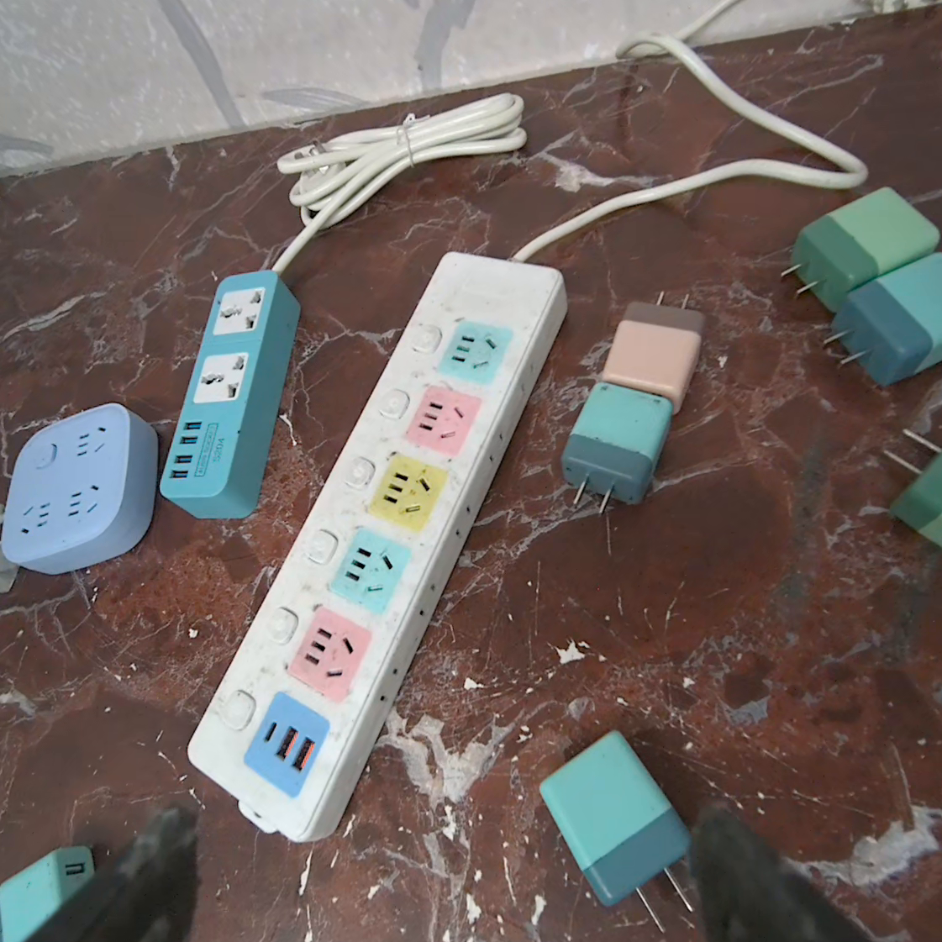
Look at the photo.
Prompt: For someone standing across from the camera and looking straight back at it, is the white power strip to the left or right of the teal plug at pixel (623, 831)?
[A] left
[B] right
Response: B

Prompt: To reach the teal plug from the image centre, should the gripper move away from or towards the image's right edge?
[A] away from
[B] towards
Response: B

